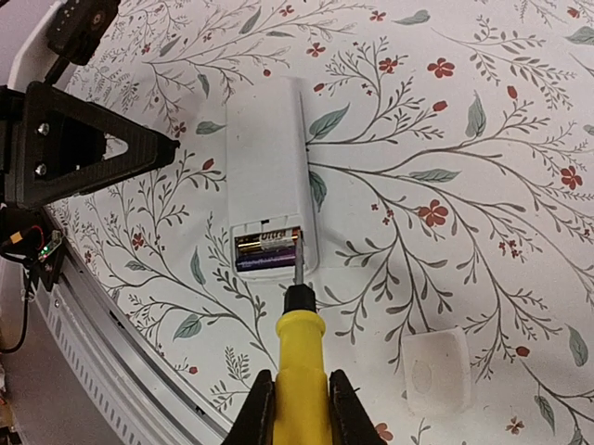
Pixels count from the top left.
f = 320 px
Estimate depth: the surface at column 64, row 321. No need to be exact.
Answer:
11 in
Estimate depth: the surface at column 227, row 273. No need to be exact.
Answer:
8 in
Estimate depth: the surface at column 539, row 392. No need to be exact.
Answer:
5 in
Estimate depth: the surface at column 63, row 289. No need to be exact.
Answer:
12 in
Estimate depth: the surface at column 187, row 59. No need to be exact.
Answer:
11 in
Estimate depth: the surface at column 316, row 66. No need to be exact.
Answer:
8 in
